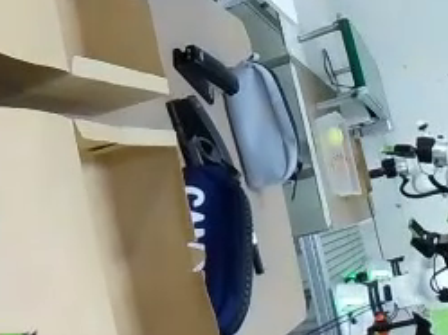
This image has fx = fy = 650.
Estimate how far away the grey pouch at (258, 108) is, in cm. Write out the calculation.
Physical size ≈ 22.4 cm
Edge pixels: (246, 61), (278, 183)
Size in the image = √((278 − 246)² + (183 − 61)²) = 126 px
Distance = focal length × physical size / size in the image = 650 × 22.4 / 126 = 115.6 cm
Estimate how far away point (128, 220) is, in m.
0.662
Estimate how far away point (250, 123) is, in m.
1.109
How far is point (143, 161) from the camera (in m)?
0.652
